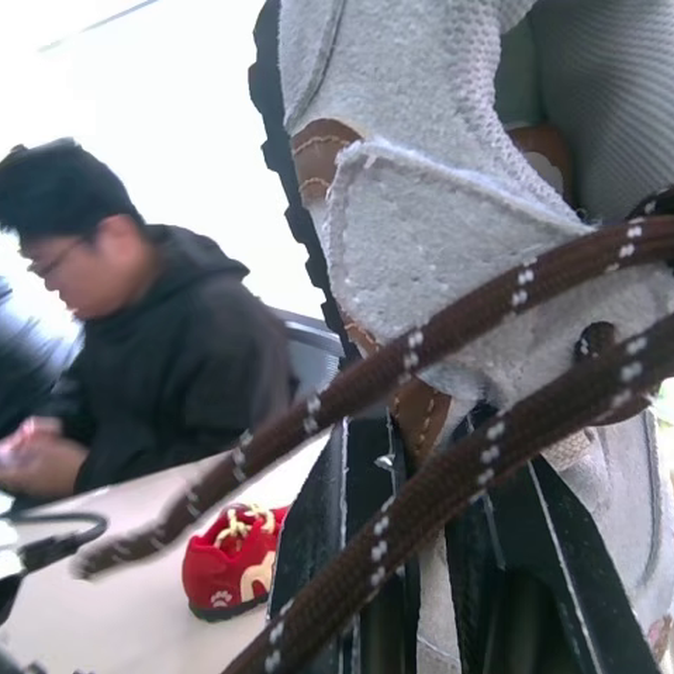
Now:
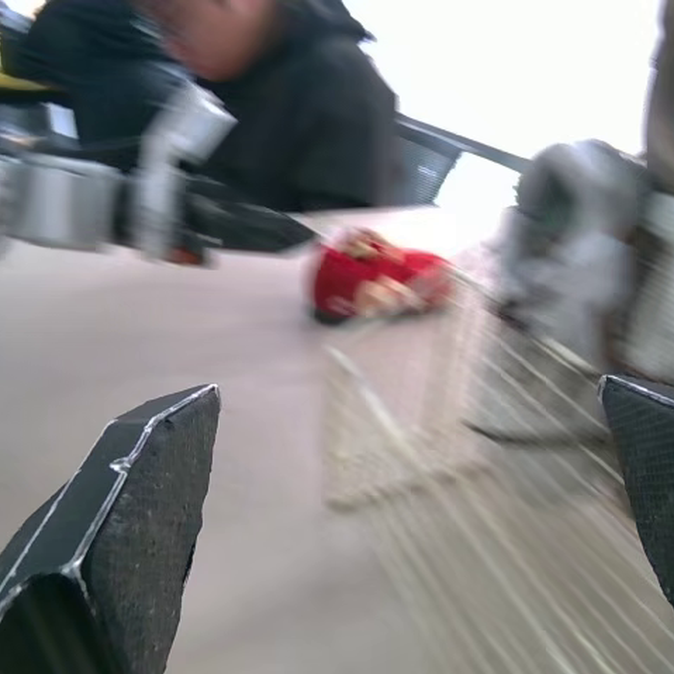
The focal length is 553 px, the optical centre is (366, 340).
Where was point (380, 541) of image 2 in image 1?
out of view
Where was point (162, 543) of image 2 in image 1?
on the gripper
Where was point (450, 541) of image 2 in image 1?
out of view
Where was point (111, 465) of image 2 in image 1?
on the gripper
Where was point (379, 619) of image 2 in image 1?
out of view
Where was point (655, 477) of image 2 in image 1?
on the gripper
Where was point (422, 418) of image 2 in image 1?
out of view
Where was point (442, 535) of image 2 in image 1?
out of view
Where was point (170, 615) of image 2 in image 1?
on the gripper
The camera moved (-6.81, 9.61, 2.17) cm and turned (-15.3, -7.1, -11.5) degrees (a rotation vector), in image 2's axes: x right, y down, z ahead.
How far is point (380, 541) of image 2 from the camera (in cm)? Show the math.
In image 1: out of view, so can't triangulate
Depth by eye ≈ 30.0 cm
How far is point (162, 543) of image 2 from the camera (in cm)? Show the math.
In image 1: it moves with the camera, so can't triangulate
Depth by eye ≈ 7.5 cm
